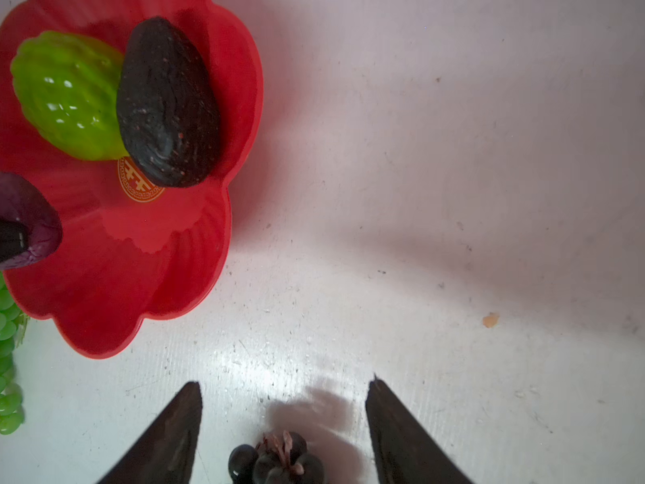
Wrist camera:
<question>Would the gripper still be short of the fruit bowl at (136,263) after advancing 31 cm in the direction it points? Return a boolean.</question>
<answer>false</answer>
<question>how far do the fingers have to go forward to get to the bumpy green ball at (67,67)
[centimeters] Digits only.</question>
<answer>13.0</answer>
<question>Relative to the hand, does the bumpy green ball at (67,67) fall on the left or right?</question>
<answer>left</answer>
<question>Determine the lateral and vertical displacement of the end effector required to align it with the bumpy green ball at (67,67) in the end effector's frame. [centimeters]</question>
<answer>left 13.8; up 10.3</answer>
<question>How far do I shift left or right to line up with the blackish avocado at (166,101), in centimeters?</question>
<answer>left 6.8</answer>
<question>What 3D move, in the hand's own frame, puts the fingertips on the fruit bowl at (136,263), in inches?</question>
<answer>left 4.9; down 1.0; forward 4.9</answer>
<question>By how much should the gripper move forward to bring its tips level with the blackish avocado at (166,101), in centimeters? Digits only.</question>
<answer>10.3</answer>
